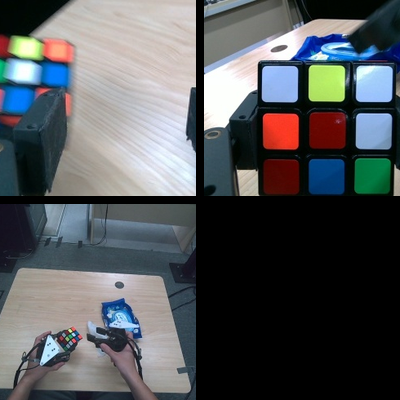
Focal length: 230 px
Distance from the blurred cube located at 17,83 to pixel 92,131? No need to be exact.
About 13 cm.
Which of these is closer to the viewer: the blurred cube located at 17,83 or pixel 92,131?
The blurred cube located at 17,83.
Can you tell how far pixel 181,183 is from the camera? No need to be exact.
About 18 cm.
What depth would a depth sensor at the camera report for pixel 81,18? No need to be exact.
About 43 cm.
Does pixel 179,151 lie farther from the camera than pixel 82,154? True or false?
False.
Which one's nearer, pixel 141,131 or pixel 113,15?
Pixel 141,131.
Taking depth into account, what's the distance between pixel 181,183 and pixel 141,131? No need to be exact.
About 6 cm.
How far apart, point to point, are pixel 179,151 and pixel 113,15? No need to be exact.
About 27 cm.
